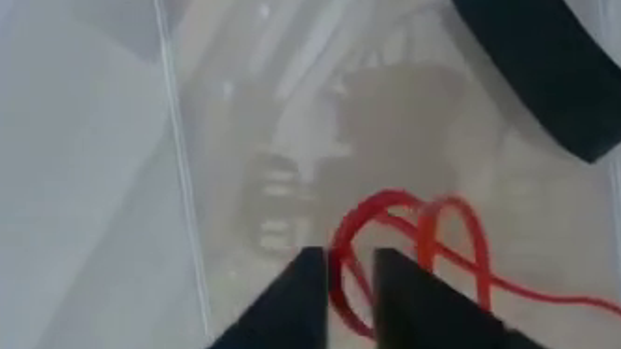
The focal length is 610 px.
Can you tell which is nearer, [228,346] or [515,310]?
[228,346]

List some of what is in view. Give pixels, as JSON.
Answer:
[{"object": "red rubber band", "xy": [513, 293]}]

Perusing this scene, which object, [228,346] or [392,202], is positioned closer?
[228,346]

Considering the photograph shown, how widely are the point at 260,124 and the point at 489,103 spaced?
6.3 centimetres

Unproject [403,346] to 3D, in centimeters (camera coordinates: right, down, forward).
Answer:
(1.3, 2.4, 8.4)

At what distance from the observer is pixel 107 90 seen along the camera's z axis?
175 mm

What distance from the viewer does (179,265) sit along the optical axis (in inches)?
7.00

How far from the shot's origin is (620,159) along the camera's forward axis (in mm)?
164

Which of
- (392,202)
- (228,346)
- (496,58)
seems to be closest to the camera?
(228,346)

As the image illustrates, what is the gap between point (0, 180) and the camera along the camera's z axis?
7.12 inches

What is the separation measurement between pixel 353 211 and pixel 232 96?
0.156 ft

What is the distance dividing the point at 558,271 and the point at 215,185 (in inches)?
3.84

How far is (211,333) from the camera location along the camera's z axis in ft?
0.59

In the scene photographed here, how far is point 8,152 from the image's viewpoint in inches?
7.08

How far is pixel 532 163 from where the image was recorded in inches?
6.51

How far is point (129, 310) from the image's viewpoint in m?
0.18

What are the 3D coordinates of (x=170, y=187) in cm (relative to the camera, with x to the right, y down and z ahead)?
(-4.1, 0.4, 17.6)

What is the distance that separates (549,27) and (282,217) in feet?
0.28
